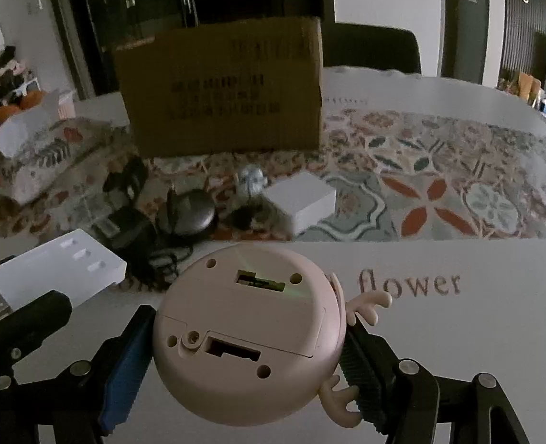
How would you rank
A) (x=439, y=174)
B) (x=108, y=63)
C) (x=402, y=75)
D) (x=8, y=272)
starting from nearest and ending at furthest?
(x=8, y=272) → (x=439, y=174) → (x=402, y=75) → (x=108, y=63)

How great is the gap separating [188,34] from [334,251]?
243mm

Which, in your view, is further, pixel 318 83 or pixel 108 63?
pixel 108 63

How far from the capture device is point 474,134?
38.2 cm

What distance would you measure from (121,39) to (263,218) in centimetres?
176.6

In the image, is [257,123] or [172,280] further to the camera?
[257,123]

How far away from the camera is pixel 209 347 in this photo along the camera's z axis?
0.09 meters

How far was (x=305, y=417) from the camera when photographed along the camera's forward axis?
0.455ft

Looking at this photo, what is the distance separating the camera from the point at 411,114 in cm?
42.9

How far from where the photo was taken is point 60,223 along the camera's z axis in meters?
0.28

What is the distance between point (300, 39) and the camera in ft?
0.80

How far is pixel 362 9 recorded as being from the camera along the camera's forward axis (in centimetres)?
114.0

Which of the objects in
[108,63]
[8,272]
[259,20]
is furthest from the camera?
[108,63]

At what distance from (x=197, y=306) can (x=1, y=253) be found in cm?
33.8

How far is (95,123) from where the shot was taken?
39.9 centimetres

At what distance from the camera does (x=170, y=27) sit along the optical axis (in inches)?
51.69

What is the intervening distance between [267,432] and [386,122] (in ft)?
1.35

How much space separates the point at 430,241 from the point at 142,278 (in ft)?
0.78

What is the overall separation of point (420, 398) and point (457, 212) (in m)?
0.25

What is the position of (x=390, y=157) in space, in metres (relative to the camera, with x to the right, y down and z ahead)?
(0.140, -0.076, 0.326)

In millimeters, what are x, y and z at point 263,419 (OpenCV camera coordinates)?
(-1, 60, 75)

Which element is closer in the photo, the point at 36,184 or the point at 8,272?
the point at 8,272

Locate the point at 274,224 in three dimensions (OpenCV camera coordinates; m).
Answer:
(0.001, 0.002, 0.247)
